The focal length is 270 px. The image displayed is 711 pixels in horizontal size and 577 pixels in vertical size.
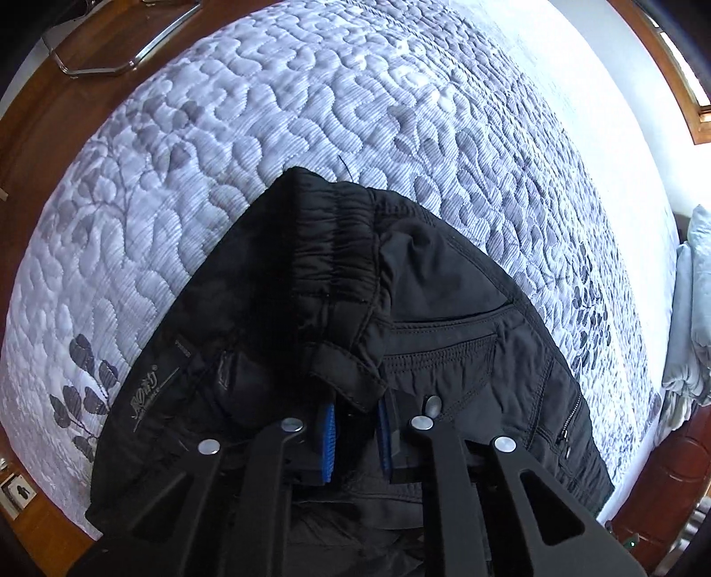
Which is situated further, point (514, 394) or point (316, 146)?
point (514, 394)

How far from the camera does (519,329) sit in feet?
0.66

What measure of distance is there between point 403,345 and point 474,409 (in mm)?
80

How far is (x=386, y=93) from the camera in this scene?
173 mm

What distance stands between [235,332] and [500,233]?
0.21 metres

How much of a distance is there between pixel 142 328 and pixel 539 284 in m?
0.33

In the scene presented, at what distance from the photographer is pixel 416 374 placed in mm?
154

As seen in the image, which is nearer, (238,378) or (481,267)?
(238,378)

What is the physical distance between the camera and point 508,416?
190 millimetres

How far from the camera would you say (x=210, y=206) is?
0.476 feet

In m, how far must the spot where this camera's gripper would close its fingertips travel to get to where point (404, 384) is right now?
0.04

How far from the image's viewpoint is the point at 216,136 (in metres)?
0.14

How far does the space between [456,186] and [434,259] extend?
0.247 ft

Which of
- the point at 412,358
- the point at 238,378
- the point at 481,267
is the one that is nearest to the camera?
the point at 238,378

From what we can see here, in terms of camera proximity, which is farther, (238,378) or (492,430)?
(492,430)

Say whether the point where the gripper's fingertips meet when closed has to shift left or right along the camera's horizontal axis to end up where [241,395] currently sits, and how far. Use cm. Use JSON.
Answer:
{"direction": "left", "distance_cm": 5.9}

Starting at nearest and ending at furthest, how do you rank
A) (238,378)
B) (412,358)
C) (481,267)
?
(238,378), (412,358), (481,267)

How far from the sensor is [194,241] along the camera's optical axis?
143 mm

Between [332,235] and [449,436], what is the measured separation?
9.5 centimetres

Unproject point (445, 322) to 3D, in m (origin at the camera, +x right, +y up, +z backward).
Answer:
(0.058, -0.012, -0.169)

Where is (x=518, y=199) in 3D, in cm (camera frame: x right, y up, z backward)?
(15.5, 9.8, -21.3)

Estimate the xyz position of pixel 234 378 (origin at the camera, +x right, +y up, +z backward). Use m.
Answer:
(-0.062, -0.039, -0.128)

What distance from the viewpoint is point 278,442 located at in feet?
0.21

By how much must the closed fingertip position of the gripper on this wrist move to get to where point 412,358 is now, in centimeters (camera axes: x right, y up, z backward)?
(3.3, 0.2, -2.5)

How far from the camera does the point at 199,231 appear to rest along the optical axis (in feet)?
0.47

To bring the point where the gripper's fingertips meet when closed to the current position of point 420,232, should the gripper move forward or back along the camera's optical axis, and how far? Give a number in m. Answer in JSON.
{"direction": "forward", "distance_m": 0.032}

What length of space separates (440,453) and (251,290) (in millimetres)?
113
